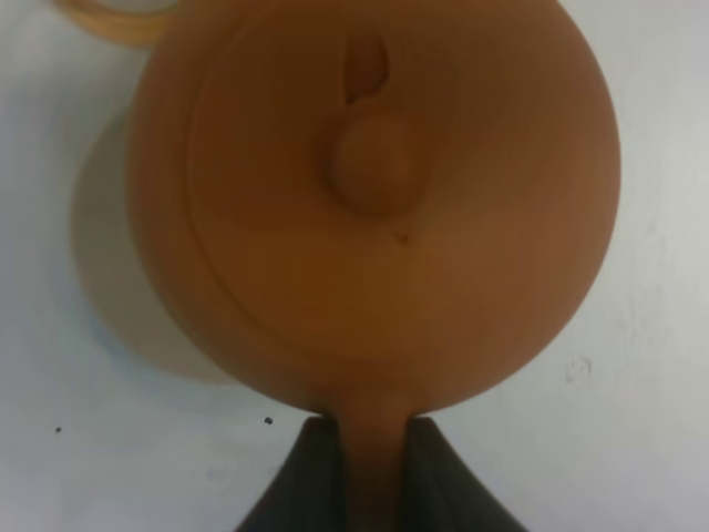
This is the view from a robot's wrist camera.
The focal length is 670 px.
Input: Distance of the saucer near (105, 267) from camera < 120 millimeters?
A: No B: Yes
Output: A
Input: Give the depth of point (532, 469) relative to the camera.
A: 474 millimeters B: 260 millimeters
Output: B
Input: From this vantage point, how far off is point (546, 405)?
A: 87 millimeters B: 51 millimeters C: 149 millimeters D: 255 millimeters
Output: D
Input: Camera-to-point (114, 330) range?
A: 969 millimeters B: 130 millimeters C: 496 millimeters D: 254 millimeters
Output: D
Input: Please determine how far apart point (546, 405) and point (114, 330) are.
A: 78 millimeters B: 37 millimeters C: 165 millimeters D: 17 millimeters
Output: C
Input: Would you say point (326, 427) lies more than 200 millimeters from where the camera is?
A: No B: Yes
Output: A
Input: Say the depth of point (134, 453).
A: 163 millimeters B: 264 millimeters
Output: B
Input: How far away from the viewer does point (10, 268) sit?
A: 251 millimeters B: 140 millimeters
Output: A
